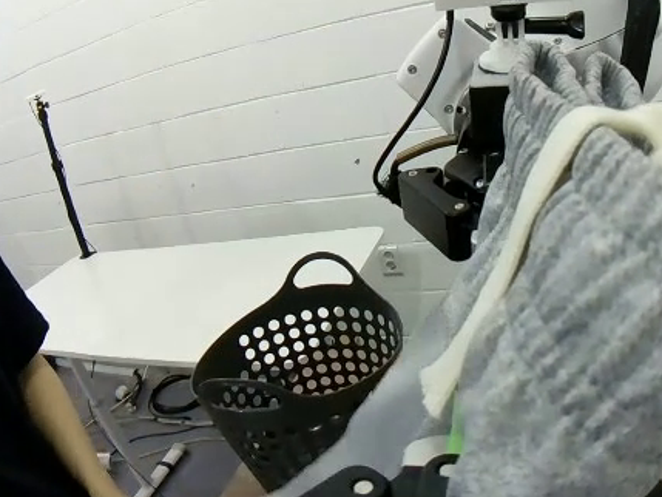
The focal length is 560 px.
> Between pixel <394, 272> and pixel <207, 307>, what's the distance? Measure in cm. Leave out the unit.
84
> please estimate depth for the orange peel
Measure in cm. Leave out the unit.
no orange peel in this image
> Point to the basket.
<297, 368>
